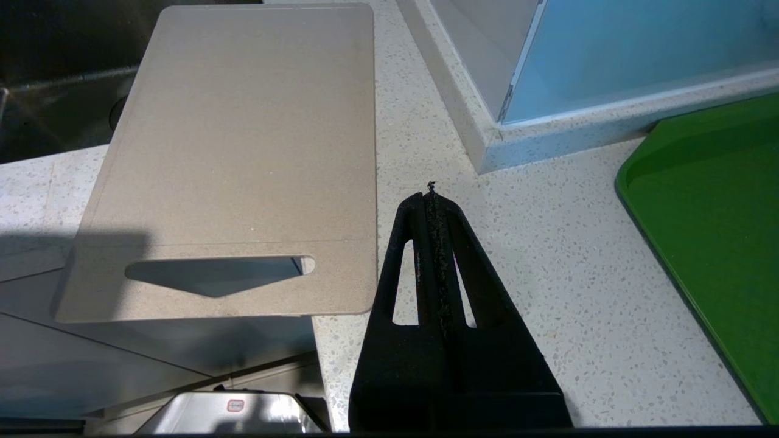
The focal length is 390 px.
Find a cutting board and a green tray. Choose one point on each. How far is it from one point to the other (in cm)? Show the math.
Cutting board: at (234, 192), depth ≈ 34.9 cm
Green tray: at (698, 174), depth ≈ 35.8 cm
Offset in the image plane ≈ 42.3 cm
Depth offset = 35.8 - 34.9 = 0.9 cm
Distance = sqrt(offset in the image plane^2 + depth offset^2) = sqrt(42.3^2 + 0.9^2) = 42.3 cm
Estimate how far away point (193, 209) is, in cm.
34.2
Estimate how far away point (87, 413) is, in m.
1.023
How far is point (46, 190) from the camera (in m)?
0.359
